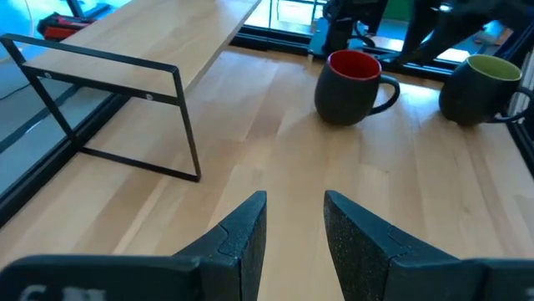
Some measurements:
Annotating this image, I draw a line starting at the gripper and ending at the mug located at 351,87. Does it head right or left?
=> Right
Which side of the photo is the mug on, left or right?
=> Right
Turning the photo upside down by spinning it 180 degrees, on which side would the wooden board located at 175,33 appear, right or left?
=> Right
